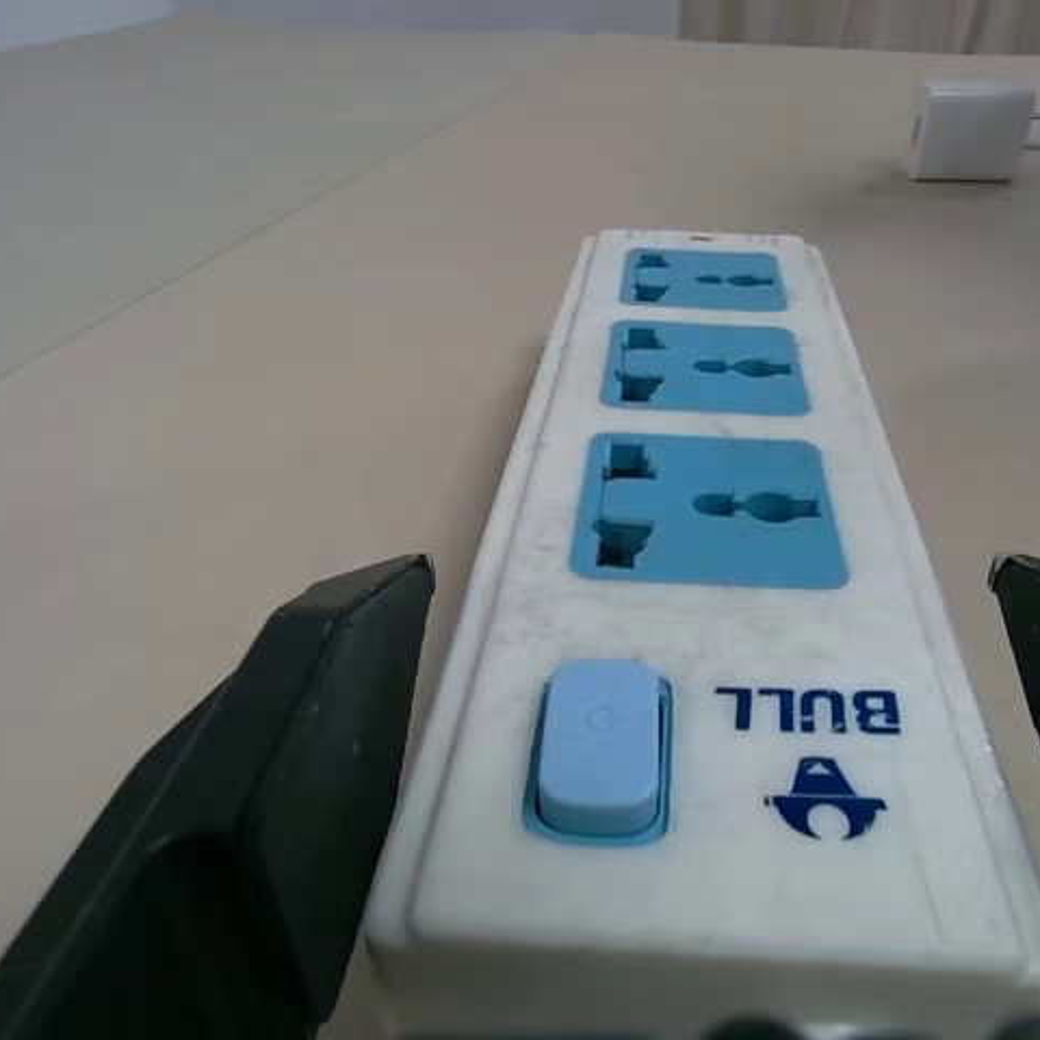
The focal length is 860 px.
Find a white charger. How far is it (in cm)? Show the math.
Pixel: (976, 131)
Endpoints: (913, 131), (1030, 131)
Size in pixels = 1030 − 913 = 117 px
Physical size ≈ 4.7 cm
Distance = focal length × physical size / size in pixels = 860 × 4.7 / 117 = 34.5 cm
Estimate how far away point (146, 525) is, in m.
0.17
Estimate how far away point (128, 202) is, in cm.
33.5
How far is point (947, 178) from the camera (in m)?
0.36
